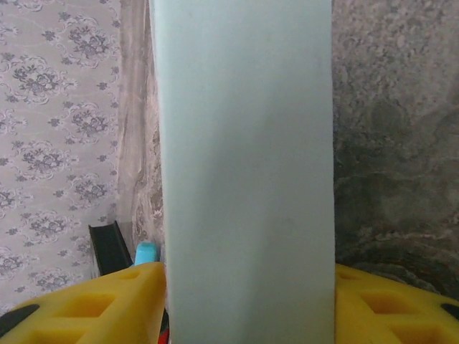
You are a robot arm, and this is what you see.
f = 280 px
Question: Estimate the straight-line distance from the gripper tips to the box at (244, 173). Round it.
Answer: Looks like 5 centimetres.

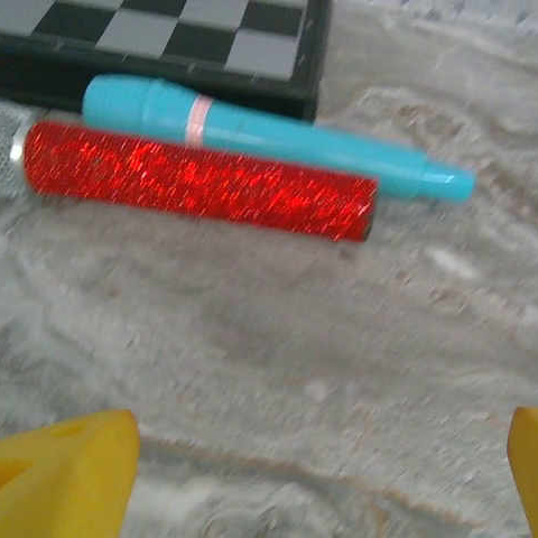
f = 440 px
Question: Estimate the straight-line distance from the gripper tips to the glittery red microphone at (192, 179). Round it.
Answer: Looks like 18 centimetres.

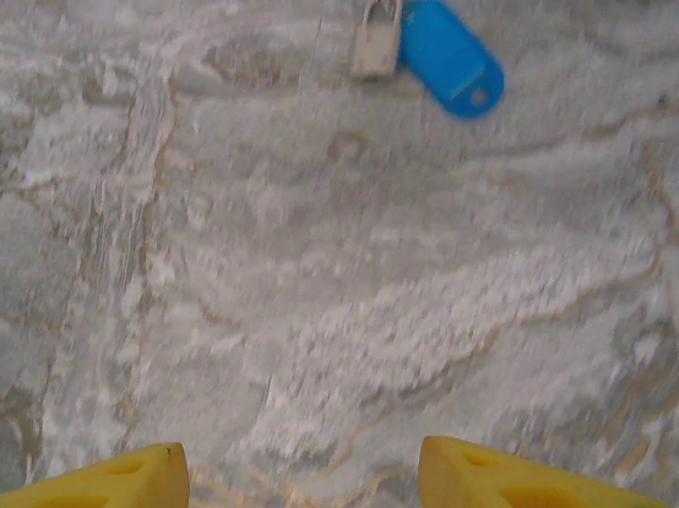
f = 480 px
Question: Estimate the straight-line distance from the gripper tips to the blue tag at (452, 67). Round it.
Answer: Looks like 14 centimetres.

